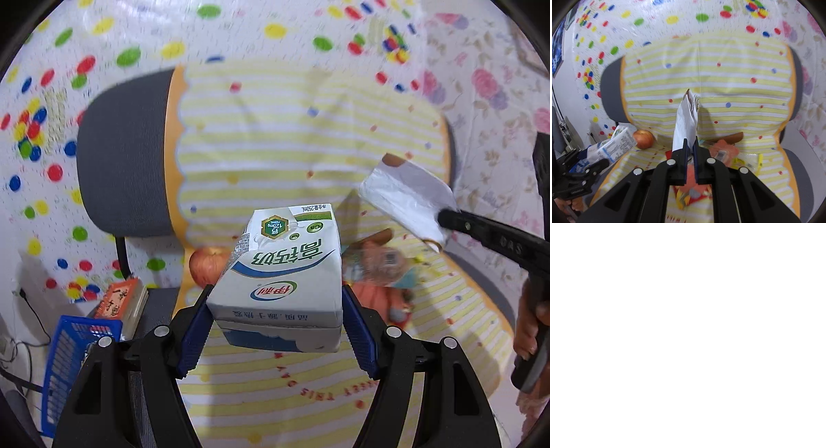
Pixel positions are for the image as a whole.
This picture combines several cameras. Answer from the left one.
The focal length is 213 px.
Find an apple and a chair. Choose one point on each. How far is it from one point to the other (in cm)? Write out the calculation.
Apple: at (204, 266), depth ≈ 29.5 cm
Chair: at (124, 173), depth ≈ 24.9 cm
Offset in the image plane ≈ 18.7 cm
Depth offset = 29.5 - 24.9 = 4.6 cm
Straight-line distance = √(offset in the image plane² + depth offset²) = √(18.7² + 4.6²) = 19.3 cm
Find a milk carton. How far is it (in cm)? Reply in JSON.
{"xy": [280, 272], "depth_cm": 11.0}
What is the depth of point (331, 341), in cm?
9.2
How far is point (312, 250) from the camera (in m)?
0.123
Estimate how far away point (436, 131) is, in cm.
34.2
